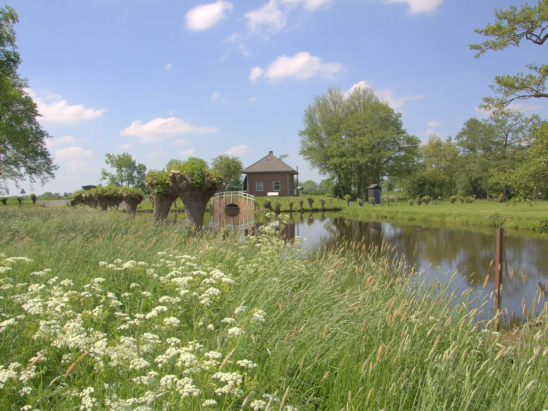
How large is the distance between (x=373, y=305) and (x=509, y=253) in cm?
1226

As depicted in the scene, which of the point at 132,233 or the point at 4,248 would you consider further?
the point at 132,233

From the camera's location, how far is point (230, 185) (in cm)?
6710

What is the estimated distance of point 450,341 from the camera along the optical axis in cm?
339

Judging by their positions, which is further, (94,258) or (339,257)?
(339,257)

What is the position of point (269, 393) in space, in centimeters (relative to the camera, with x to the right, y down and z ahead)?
(-3, 129, 246)

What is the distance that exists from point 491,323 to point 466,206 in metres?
32.8

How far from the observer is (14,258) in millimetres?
3907

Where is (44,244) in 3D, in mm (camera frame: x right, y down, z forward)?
(-3781, 641, 5917)

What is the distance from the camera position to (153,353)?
2737 millimetres

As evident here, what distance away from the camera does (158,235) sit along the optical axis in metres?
9.14

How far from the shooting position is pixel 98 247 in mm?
6015

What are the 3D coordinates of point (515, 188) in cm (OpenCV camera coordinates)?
(667, -47, 987)

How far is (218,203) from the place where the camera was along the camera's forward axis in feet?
145

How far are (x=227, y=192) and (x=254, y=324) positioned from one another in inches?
1636

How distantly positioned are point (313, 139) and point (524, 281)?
162 feet

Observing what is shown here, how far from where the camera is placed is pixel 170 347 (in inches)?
89.9

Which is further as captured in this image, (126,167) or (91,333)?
(126,167)

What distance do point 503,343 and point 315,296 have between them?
214 cm

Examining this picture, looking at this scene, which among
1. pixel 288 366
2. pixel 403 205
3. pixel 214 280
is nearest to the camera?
pixel 288 366

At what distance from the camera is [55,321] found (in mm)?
2518

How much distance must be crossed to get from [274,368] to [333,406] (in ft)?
1.54

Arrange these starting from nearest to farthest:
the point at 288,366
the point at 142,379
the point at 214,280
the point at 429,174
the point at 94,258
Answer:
the point at 142,379 → the point at 288,366 → the point at 214,280 → the point at 94,258 → the point at 429,174
